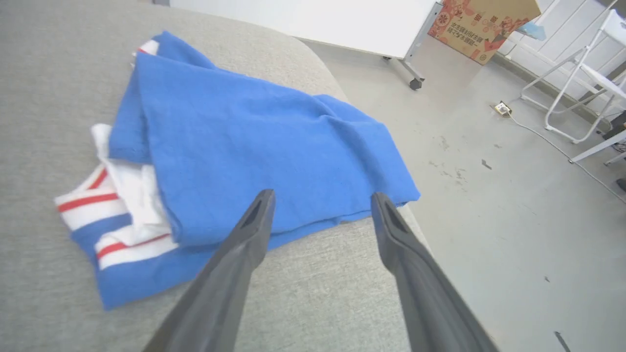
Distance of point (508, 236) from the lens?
71.5 centimetres
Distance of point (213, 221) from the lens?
12.9 centimetres
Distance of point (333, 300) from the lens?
14.8 centimetres
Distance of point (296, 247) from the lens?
16.1 centimetres
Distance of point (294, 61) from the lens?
32.2 centimetres
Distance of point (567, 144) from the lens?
130.6 centimetres
